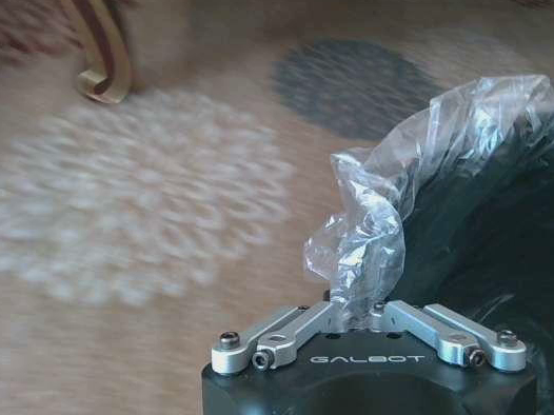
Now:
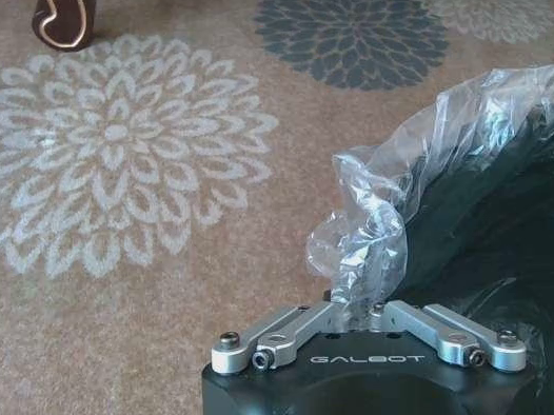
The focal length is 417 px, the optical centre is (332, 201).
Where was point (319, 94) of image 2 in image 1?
[331, 145]
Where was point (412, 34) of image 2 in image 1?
[411, 92]
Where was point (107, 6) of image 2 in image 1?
[141, 66]
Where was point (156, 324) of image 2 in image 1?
[187, 350]
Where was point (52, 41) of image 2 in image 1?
[92, 96]
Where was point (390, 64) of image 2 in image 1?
[393, 119]
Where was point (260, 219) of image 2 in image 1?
[280, 255]
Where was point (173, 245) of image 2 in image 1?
[201, 278]
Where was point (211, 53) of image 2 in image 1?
[232, 107]
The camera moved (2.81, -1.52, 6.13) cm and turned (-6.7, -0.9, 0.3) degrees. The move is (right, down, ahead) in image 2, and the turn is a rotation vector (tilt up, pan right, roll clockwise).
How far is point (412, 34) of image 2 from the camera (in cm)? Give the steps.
Same point in image 1: (411, 92)
Lens distortion: small
Without the rotation = (411, 92) rotated by (6.7, 0.9, -0.3) degrees = (420, 37)
Parallax in x = 420 − 412 = 8 px, too small to triangulate
Depth by eye ≈ 81.2 cm
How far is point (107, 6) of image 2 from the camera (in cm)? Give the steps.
Same point in image 1: (141, 66)
Lens distortion: small
Without the rotation = (141, 66) rotated by (6.7, 0.9, -0.3) degrees = (139, 12)
Parallax in x = 139 − 107 = 32 px
Pixels from centre = 139 − 332 = -193 px
Depth = (focal length × move right − pixels from centre × move ahead) / parallax = (417 × 2.81 − (-193) × 6.13) / 32 = (1171.77 − (-1183.09)) / 32 = 2354.86 / 32 = 73.6 cm
